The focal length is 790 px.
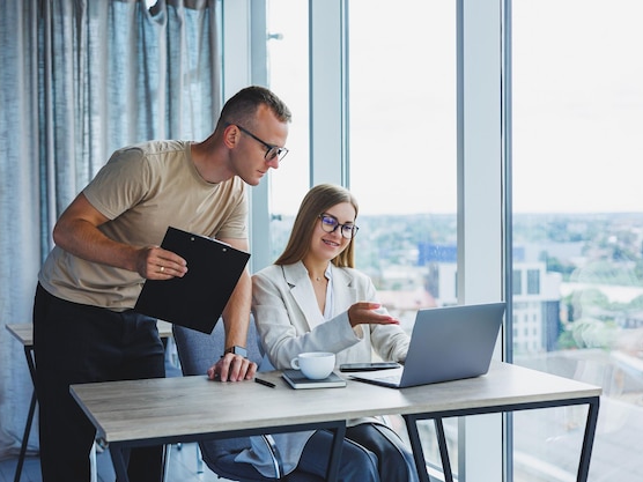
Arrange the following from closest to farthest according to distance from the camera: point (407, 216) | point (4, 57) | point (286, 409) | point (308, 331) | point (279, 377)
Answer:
point (286, 409), point (279, 377), point (308, 331), point (407, 216), point (4, 57)

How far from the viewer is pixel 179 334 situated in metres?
2.32

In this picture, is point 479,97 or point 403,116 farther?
point 403,116

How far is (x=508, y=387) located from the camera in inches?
74.7

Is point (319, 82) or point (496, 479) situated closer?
point (496, 479)

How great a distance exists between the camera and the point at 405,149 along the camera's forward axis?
128 inches

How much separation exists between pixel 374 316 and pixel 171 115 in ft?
8.58

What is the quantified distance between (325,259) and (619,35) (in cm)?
111

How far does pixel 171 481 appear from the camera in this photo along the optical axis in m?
3.58

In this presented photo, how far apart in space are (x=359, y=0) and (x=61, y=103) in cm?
163

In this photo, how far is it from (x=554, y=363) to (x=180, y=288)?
1.25 m

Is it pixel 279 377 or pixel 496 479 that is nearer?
pixel 279 377

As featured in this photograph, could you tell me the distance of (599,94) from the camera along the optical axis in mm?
2334

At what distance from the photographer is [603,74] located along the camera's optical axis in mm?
2321

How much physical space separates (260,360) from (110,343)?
575mm

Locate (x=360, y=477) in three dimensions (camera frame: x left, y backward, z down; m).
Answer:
(-0.10, -2.02, 0.61)

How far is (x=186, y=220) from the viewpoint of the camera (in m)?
2.31

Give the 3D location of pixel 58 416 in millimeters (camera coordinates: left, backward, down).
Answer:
(735, -2202, 491)

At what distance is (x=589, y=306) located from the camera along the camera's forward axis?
2.36 metres

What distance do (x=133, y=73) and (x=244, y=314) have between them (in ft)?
8.03

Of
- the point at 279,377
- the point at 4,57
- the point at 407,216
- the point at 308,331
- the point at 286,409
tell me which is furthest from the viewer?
the point at 4,57

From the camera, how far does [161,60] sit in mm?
4266

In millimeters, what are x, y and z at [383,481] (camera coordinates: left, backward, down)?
(-164, -2081, 637)
